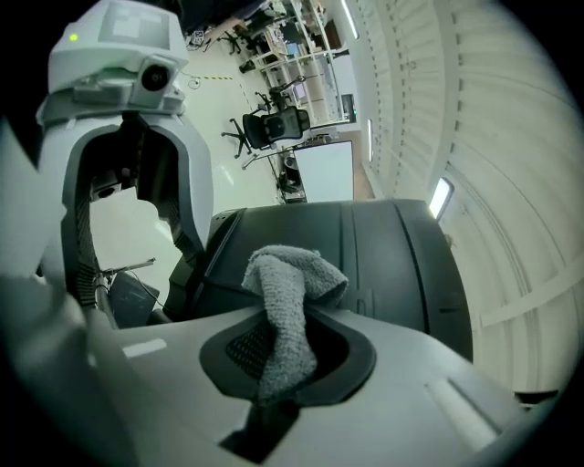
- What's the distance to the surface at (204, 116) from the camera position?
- about 1.34m
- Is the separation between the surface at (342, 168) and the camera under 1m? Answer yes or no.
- no
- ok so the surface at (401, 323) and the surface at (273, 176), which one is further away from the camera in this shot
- the surface at (273, 176)
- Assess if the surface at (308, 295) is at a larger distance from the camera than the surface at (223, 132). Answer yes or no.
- no
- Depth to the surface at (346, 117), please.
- about 3.10m
